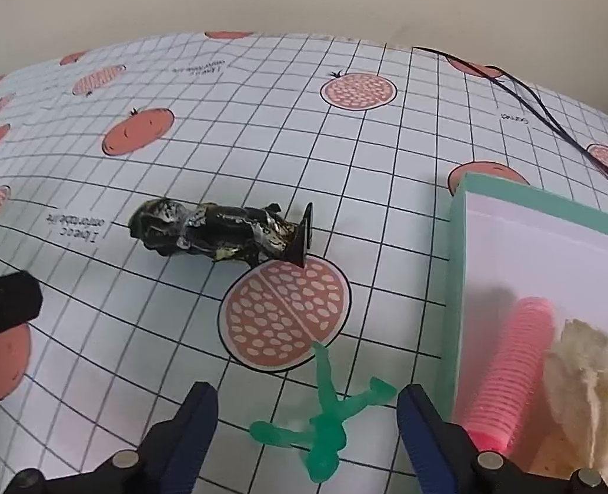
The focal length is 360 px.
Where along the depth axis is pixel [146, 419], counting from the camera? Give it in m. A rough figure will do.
Looks like 0.15m.

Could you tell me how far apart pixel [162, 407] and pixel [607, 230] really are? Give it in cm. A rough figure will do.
About 28cm apart.

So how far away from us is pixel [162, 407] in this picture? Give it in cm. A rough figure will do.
Roughly 15cm from the viewpoint.

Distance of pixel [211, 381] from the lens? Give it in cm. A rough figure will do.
Somewhere near 16cm.

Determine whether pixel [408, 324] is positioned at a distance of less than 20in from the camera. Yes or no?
yes

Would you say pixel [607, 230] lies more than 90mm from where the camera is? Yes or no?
yes

